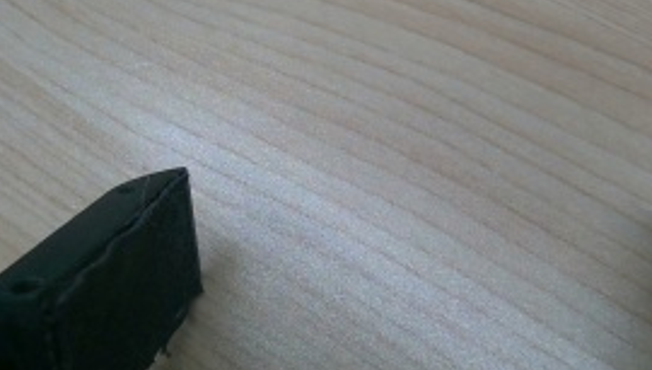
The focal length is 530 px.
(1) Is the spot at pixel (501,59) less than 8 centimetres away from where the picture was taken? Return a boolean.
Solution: False
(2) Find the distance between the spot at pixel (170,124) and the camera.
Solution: 11.8 centimetres, roughly.
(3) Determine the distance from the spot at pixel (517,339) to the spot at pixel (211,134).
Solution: It comes to 7.4 centimetres.
